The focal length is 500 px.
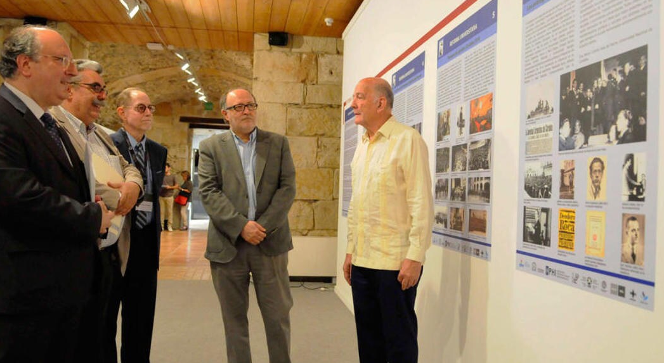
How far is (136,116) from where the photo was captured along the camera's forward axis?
280cm

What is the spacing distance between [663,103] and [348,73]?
457 centimetres

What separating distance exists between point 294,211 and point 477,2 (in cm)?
449

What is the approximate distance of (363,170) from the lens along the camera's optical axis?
8.11 ft

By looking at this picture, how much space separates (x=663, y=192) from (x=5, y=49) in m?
1.96

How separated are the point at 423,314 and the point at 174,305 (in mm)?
3096

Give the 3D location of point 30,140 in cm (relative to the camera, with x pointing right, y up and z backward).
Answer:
(-91, 12, -150)

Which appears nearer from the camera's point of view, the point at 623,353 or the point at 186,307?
the point at 623,353

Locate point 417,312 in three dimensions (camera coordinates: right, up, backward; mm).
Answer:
(520, -793, -3062)

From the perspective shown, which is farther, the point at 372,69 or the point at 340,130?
the point at 340,130

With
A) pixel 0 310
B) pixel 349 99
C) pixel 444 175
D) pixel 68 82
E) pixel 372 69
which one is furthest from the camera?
pixel 349 99

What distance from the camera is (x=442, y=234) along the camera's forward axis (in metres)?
2.75

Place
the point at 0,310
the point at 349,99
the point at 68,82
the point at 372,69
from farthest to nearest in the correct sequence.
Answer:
the point at 349,99, the point at 372,69, the point at 68,82, the point at 0,310

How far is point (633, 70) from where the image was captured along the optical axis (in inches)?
55.5

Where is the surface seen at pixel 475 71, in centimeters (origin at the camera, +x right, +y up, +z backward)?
(69, 54, -242)

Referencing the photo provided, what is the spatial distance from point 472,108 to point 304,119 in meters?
4.30

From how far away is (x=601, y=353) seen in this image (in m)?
1.52

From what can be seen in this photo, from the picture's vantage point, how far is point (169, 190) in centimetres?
331

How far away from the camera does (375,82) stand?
2.45 meters

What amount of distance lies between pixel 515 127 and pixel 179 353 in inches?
111

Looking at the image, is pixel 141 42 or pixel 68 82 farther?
pixel 141 42

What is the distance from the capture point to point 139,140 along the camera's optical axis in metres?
2.86

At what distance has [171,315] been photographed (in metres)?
4.72
